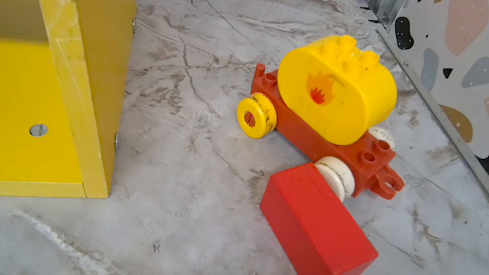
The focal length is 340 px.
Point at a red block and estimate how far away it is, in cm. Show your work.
Location: (328, 248)
Opposite edges: (282, 246), (345, 208)
Size in the image = sqrt((345 - 282)^2 + (246 - 208)^2) = 74 px
Real size: about 3.7 cm
Depth = focal length * real size / size in the image = 340 * 3.7 / 74 = 17.0 cm
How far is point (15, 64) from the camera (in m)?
0.23
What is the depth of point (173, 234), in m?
0.19
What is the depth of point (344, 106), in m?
0.19
